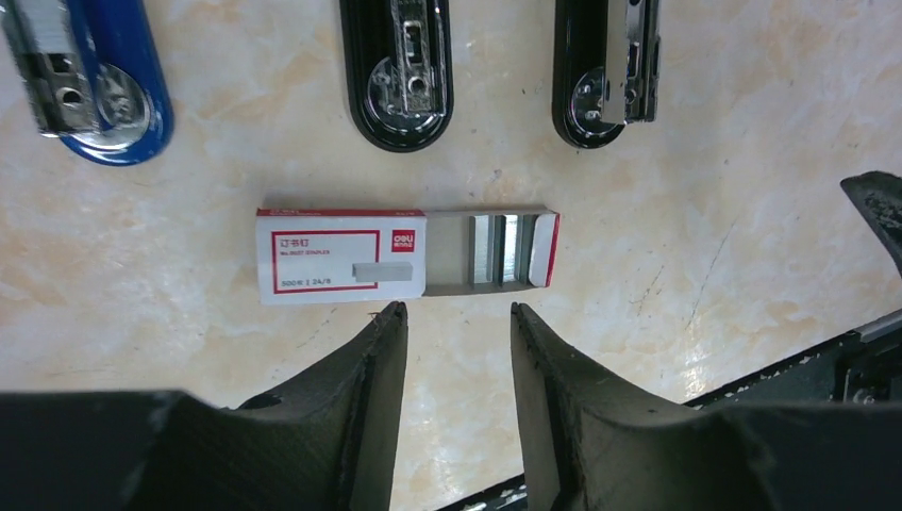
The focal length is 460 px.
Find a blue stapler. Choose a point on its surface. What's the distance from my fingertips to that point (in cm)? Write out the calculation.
Where the fingertips would meet: at (458, 315), depth ≈ 14.9 cm
Blue stapler: at (83, 48), depth ≈ 13.4 cm
Ahead = object depth − fingertip depth = 13.4 − 14.9 = -1.5 cm
Right of the fingertips ≈ -11.1 cm
Down from the fingertips ≈ -8.0 cm
Distance = √(ahead² + right² + down²) = √((-1.5)² + (-11.1)² + (-8.0)²) = 13.8 cm
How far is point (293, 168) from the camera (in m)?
0.186
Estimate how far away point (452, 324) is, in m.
0.232
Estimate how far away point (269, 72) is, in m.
0.171
